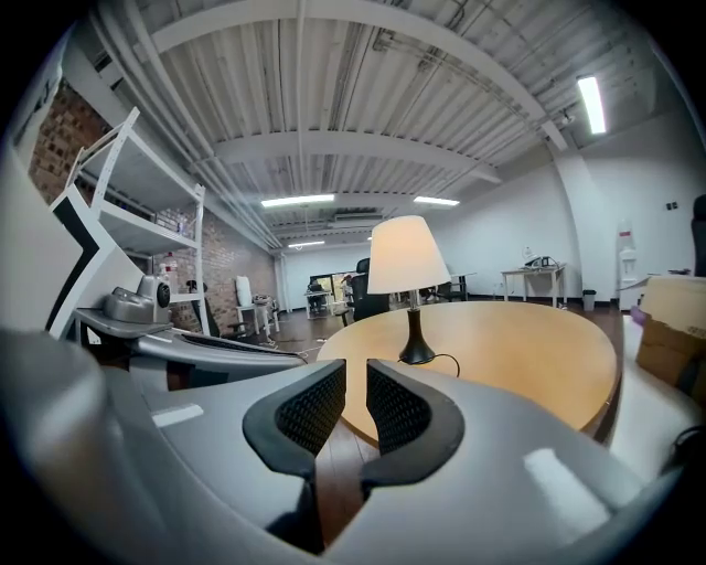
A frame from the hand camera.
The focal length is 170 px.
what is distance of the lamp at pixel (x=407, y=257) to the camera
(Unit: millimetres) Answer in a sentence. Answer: Measured from the camera, the lamp at pixel (x=407, y=257) is 349 millimetres away.
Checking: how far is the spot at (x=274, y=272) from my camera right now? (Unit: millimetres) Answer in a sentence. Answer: From where the picture was taken, the spot at (x=274, y=272) is about 5342 millimetres away.
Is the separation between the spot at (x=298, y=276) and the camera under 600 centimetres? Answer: yes
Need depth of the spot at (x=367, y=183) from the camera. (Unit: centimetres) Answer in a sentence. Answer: The distance from the camera to the spot at (x=367, y=183) is 340.0 centimetres.
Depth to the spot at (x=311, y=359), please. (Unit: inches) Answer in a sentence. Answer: The camera sees the spot at (x=311, y=359) at a depth of 81.5 inches.
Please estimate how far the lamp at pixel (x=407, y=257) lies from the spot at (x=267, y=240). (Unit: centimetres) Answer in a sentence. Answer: Going straight from the lamp at pixel (x=407, y=257) to the spot at (x=267, y=240) covers 512.0 centimetres.
